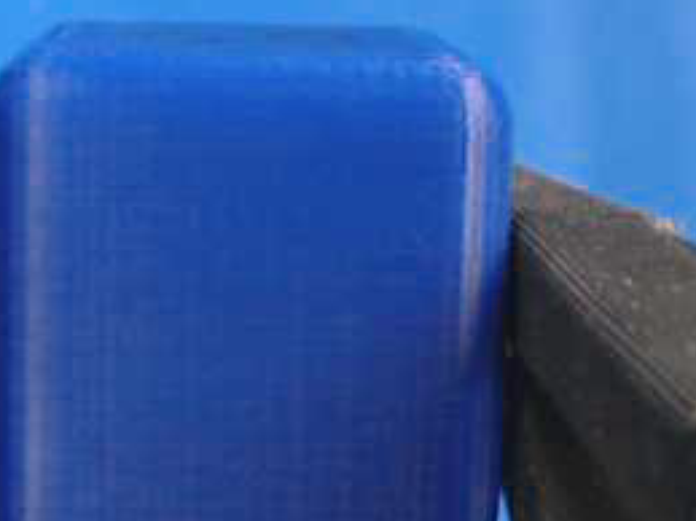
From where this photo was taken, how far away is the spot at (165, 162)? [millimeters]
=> 132 mm
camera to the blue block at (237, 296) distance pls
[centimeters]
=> 13.3 cm
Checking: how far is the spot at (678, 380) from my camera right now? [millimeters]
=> 104 mm
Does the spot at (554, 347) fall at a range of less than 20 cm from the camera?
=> Yes
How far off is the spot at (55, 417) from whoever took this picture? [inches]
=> 5.2 in
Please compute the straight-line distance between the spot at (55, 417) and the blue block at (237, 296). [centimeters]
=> 1.7 cm
